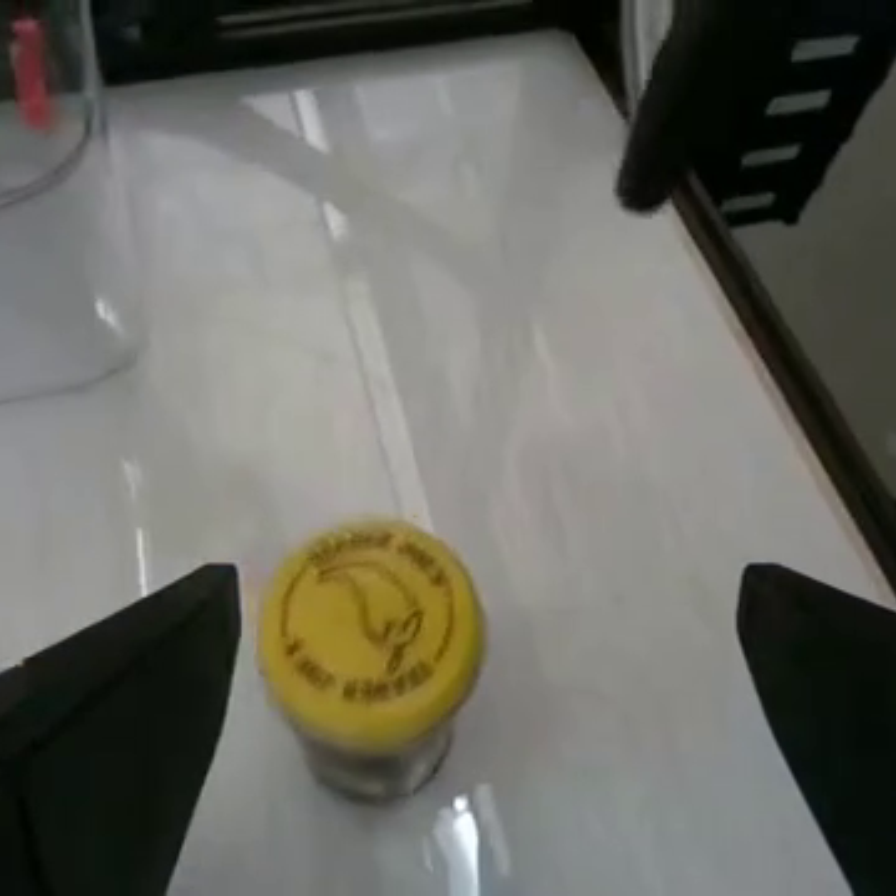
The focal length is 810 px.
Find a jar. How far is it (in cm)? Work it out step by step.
Position in the image: (372, 633)
Opposite edges: (264, 683), (484, 639)
Apparent span = sqrt((484 - 264)^2 + (683 - 639)^2) = 224 px
Physical span: about 4.6 cm
Depth = focal length * physical span / apparent span = 810 * 4.6 / 224 = 16.6 cm
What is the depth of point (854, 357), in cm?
141.4
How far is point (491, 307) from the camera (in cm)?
35.6
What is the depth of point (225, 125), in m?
0.409
